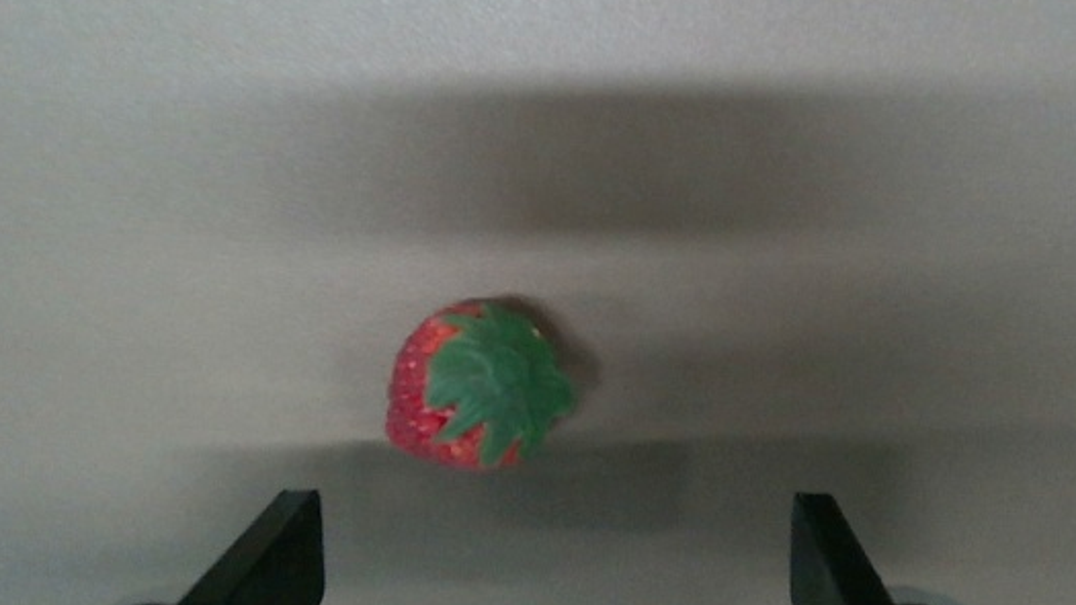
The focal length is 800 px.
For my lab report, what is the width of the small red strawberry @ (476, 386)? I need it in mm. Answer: It's about 34 mm across.
